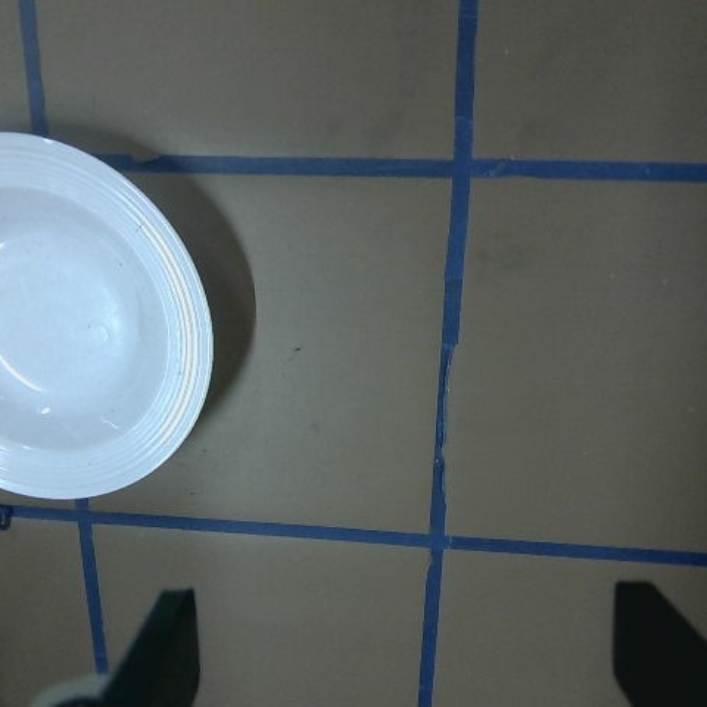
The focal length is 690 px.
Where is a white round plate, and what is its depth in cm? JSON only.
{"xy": [44, 338], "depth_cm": 43.7}
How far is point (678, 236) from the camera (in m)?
0.38
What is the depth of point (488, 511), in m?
0.45
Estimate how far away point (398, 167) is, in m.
0.39
